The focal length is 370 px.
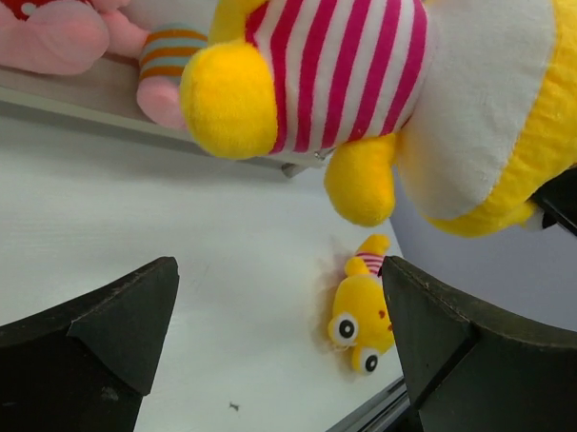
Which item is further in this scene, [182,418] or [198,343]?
[198,343]

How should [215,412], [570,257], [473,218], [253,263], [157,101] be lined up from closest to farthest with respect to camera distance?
[473,218] → [157,101] → [215,412] → [253,263] → [570,257]

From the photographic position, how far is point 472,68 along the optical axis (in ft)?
0.433

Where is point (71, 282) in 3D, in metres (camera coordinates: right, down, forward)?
(-0.174, 0.053, 0.299)

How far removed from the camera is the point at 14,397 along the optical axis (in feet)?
0.207

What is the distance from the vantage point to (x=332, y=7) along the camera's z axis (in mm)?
122

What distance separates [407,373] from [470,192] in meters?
0.071

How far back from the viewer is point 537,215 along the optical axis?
181mm

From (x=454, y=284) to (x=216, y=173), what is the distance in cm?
58.0

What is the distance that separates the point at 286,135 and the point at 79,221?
0.854ft

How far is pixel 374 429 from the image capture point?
1.597 feet

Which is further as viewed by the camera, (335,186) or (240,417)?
(240,417)

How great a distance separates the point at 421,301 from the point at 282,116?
0.252 feet

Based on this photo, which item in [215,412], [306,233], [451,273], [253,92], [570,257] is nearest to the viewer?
[253,92]

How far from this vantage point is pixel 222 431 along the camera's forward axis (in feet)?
1.123

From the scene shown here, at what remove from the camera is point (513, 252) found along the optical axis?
0.718 metres

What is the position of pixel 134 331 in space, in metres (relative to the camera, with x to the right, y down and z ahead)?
(-0.045, 0.034, 0.109)

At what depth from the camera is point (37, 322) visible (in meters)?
0.084

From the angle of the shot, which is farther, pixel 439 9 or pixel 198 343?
pixel 198 343

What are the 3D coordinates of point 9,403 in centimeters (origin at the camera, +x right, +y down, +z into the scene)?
(-4.7, 3.2, 6.3)

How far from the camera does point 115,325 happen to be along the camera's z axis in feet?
0.320

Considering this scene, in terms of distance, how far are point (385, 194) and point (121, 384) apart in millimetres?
111

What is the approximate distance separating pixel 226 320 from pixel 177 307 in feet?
0.193
